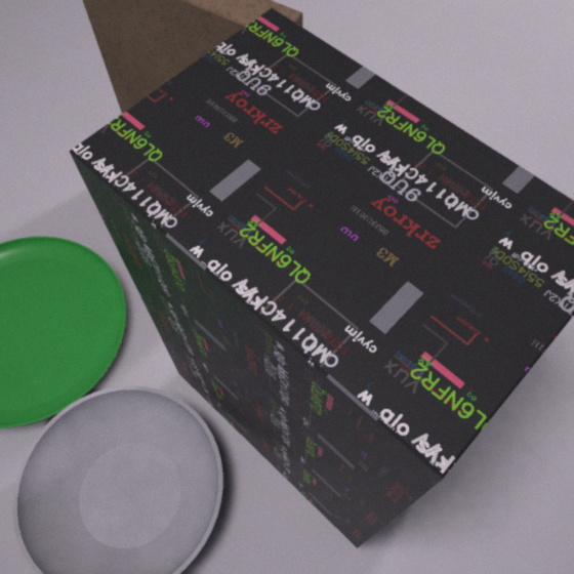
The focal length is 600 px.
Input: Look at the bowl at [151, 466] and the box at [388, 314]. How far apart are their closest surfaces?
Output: 0.012m.
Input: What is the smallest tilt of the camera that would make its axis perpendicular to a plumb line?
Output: 62°.
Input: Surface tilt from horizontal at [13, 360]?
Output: 0°.
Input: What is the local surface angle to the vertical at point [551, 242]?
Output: 90°.
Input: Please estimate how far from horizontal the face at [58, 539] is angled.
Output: 39°.
